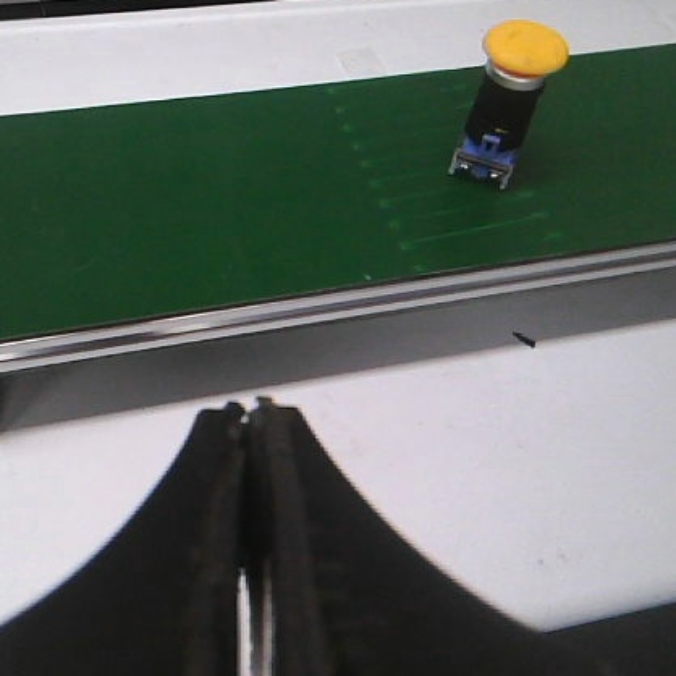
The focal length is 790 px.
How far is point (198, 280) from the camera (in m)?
0.360
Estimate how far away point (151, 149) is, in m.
0.415
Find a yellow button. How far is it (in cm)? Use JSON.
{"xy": [524, 47], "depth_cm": 35.7}
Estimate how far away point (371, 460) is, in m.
0.383
